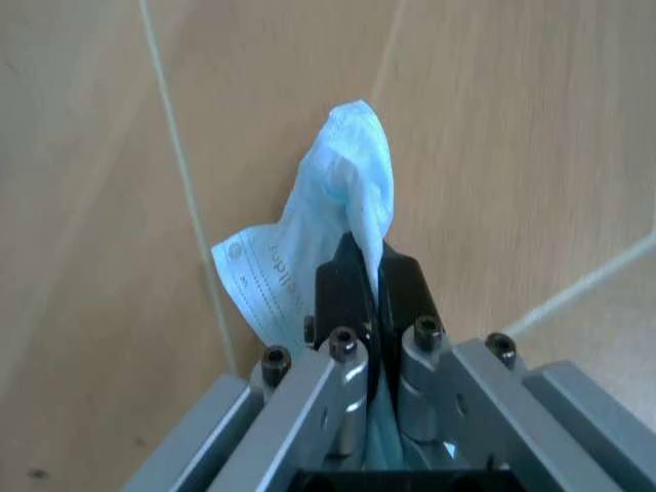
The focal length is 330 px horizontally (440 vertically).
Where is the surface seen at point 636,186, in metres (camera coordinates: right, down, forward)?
(0.175, -0.027, 0.184)

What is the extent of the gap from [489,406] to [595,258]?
6.08 inches

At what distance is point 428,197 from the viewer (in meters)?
0.192

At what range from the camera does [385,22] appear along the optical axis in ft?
0.741

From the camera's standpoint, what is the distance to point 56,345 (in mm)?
190

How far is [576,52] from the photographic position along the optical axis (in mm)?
209

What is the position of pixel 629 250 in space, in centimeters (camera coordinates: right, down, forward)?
(16.3, 0.0, 17.5)

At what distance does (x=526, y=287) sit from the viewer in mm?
175

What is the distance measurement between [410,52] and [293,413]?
0.667ft

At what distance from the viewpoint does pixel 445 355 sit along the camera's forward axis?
84 millimetres

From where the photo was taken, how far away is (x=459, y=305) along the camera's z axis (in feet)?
0.575

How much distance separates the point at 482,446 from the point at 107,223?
22.1cm

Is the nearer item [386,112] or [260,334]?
[260,334]

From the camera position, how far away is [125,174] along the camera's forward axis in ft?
0.704

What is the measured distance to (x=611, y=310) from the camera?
0.553 ft

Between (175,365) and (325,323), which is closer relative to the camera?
(325,323)

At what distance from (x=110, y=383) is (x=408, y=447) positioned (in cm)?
16.5

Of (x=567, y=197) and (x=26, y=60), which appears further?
(x=26, y=60)

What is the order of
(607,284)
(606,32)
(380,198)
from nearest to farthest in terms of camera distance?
(380,198) → (607,284) → (606,32)

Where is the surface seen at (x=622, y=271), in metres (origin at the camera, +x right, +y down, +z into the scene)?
(0.157, 0.008, 0.173)

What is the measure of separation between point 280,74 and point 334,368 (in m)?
0.182

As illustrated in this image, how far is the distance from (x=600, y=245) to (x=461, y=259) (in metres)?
0.074

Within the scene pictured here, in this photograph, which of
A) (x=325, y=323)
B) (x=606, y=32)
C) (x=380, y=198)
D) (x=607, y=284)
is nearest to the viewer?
(x=325, y=323)
